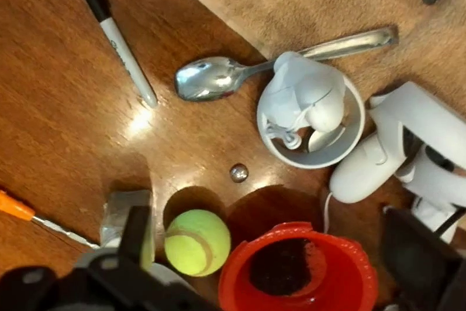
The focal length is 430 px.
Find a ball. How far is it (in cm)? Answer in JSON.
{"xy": [196, 236], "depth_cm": 38.8}
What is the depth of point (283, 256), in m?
0.451
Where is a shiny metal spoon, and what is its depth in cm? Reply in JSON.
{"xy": [210, 78], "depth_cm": 38.9}
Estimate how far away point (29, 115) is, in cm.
40.0
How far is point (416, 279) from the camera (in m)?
0.135
